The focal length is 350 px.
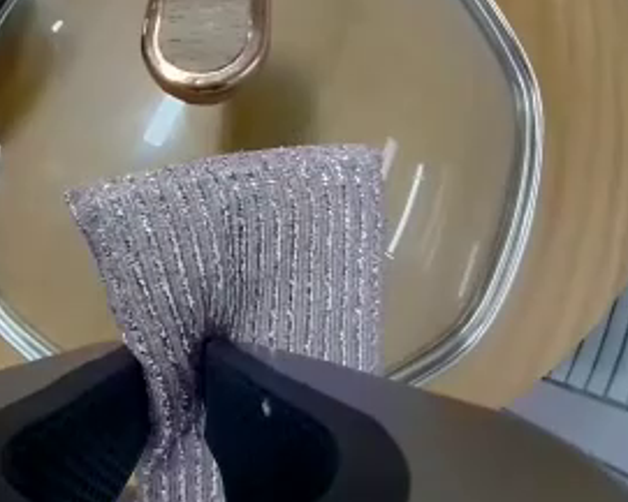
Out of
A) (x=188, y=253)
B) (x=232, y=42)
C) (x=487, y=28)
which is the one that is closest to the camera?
(x=232, y=42)

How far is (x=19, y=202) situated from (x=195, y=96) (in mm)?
119

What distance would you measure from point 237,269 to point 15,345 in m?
0.116

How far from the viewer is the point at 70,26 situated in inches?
4.87

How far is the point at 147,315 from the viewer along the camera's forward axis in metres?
0.095

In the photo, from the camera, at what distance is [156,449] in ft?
0.338

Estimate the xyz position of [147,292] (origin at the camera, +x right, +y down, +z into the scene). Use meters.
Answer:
(-0.046, 0.014, 0.095)

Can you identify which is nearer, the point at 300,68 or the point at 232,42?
the point at 232,42

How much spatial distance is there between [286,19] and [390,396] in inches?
6.08

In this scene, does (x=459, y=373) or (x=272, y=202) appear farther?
(x=459, y=373)

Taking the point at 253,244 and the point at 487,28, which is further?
the point at 487,28

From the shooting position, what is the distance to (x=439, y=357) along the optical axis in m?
0.154

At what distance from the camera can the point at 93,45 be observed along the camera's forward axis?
5.00 inches

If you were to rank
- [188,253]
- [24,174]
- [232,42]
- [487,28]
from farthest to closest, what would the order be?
1. [487,28]
2. [24,174]
3. [188,253]
4. [232,42]

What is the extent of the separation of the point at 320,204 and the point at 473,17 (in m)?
0.140

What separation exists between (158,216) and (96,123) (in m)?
0.079

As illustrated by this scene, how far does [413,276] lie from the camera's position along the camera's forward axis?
0.504ft

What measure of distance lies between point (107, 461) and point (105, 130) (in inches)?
5.09

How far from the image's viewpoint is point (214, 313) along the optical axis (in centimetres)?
10.5

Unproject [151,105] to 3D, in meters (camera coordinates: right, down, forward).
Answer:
(-0.069, -0.064, 0.133)

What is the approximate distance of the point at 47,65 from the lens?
12.2 cm

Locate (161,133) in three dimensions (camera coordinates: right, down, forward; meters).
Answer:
(-0.064, -0.050, 0.134)

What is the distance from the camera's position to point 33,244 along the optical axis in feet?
0.406
